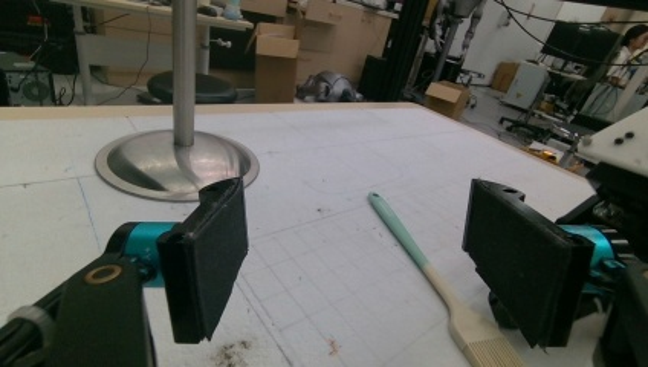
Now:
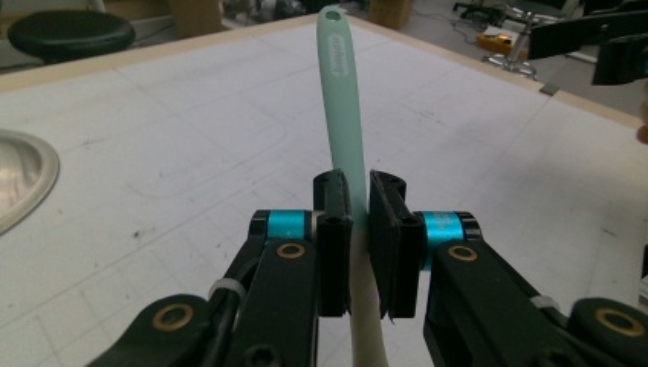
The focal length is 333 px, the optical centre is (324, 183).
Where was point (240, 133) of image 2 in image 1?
[370, 168]
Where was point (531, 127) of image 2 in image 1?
hidden
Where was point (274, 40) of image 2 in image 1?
[377, 114]
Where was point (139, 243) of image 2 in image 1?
[322, 215]
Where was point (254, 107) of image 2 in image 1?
[375, 154]
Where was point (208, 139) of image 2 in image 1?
[349, 167]
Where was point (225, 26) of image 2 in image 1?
[295, 104]
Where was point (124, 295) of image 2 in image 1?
[322, 240]
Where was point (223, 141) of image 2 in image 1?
[360, 170]
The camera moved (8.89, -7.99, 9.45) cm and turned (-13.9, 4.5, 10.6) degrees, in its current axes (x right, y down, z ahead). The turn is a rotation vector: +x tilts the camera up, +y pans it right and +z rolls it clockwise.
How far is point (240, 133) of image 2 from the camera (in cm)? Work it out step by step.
In image 1: (370, 168)
Lens distortion: small
Without the rotation = (370, 168) rotated by (13.9, -4.5, -10.6) degrees = (334, 79)
Shift in x = 334 - 240 = 94 px
Pixels from centre = 334 - 324 = 10 px
Depth = (focal length × move right - pixels from centre × move ahead) / shift = (333 × 8.89 - 10 × 9.45) / 94 = (2960.37 - 94.5) / 94 = 2865.87 / 94 = 30.5 cm
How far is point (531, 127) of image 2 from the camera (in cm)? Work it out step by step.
In image 1: hidden, so can't triangulate
Depth ≈ 37.6 cm
